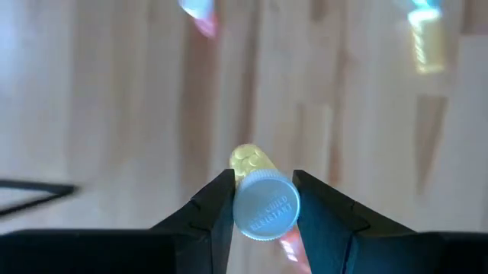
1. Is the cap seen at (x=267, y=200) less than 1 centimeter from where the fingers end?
no
